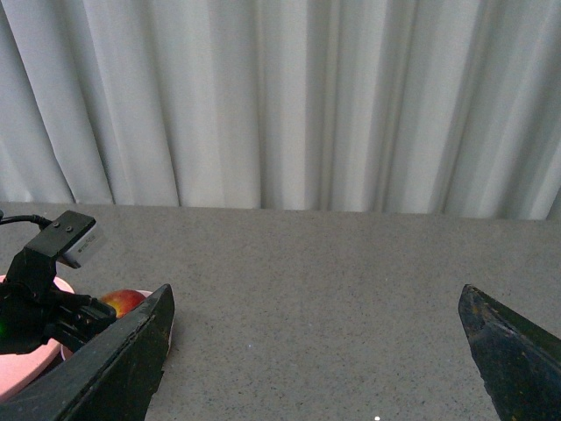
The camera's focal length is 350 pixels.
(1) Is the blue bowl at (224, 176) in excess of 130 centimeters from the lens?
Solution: No blue bowl in this image.
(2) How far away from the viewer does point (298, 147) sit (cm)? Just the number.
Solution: 65.5
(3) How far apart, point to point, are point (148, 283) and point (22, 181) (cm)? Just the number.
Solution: 43.0
